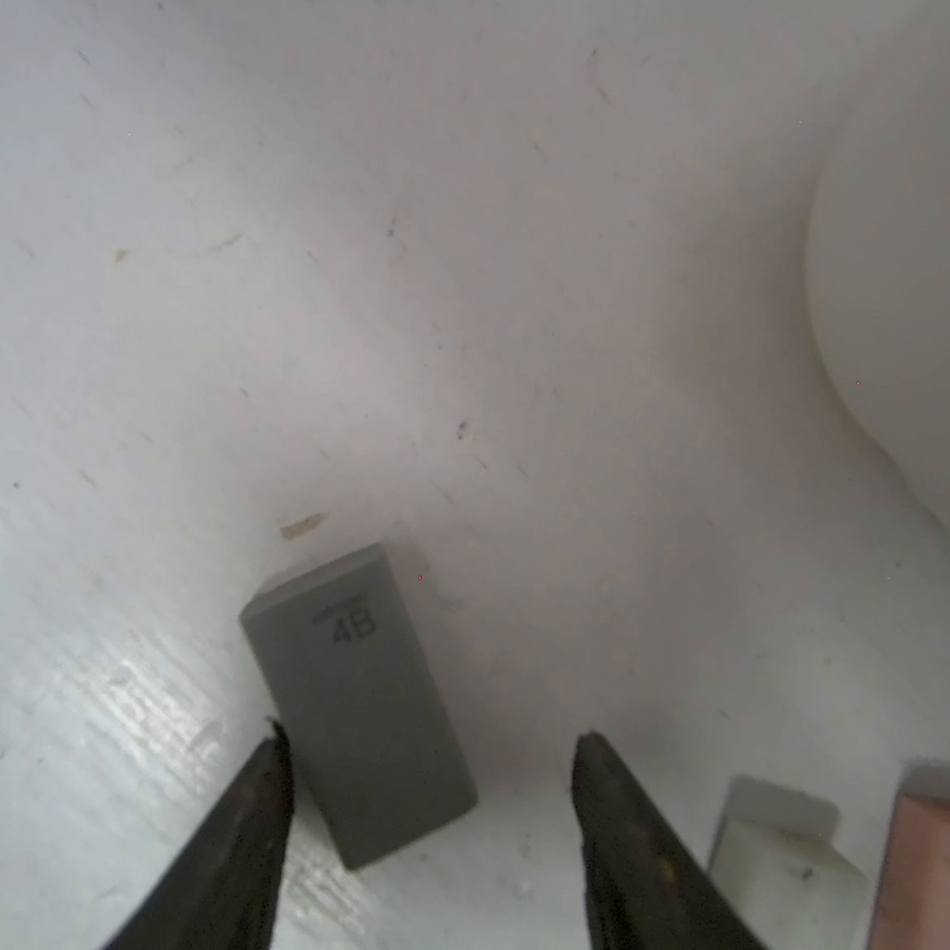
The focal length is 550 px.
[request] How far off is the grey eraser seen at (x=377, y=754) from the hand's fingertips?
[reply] Around 1.1 cm, I'd say.
